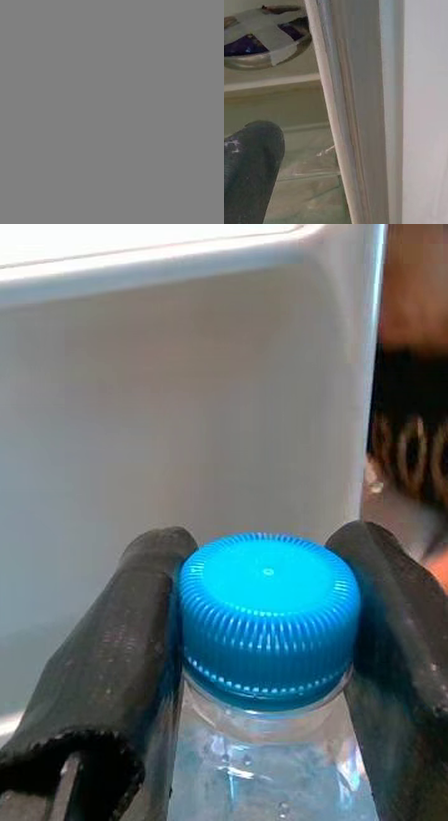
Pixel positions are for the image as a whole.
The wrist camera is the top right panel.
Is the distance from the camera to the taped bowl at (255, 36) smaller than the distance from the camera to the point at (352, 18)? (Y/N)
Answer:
N
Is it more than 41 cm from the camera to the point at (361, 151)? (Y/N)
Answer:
N
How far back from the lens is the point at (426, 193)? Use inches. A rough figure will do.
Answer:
10 in
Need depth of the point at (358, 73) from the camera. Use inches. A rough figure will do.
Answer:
9 in
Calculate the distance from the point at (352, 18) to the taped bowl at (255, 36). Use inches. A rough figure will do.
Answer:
9 in
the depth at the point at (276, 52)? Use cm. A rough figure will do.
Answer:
37 cm
